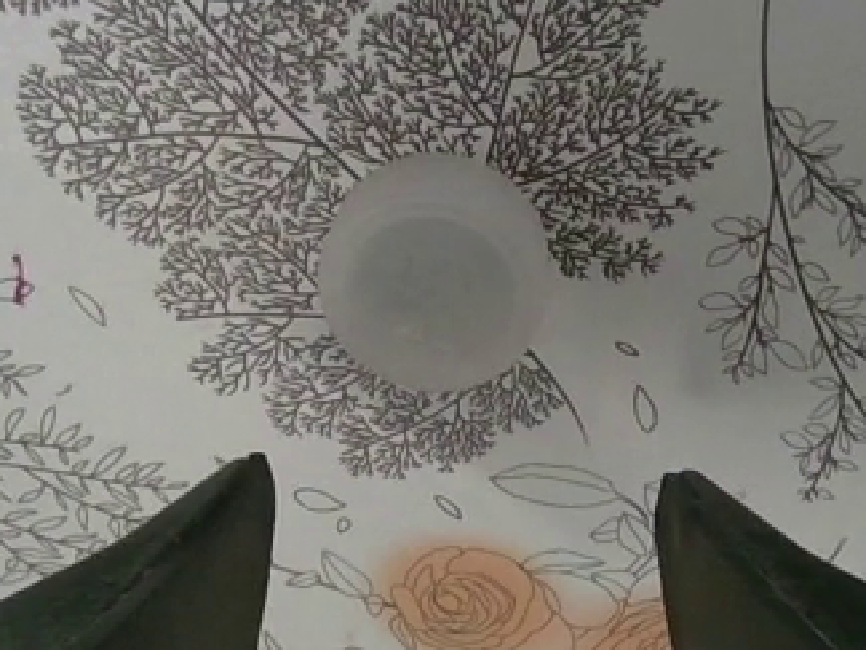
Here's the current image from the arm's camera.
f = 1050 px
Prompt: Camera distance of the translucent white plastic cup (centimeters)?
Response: 14.7 cm.

